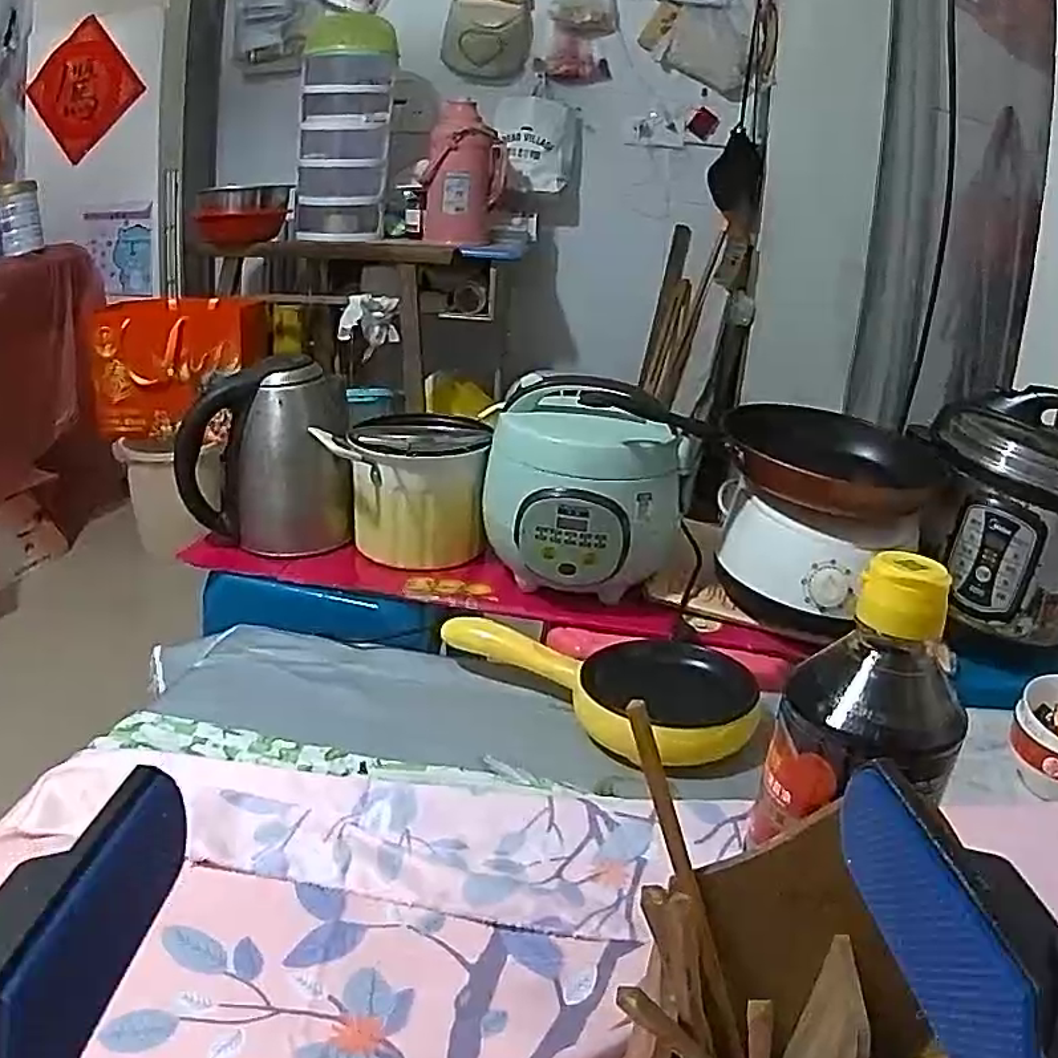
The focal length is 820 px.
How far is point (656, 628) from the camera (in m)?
0.835
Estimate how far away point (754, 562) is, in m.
0.821
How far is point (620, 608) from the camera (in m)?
0.862
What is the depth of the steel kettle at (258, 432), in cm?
94.9
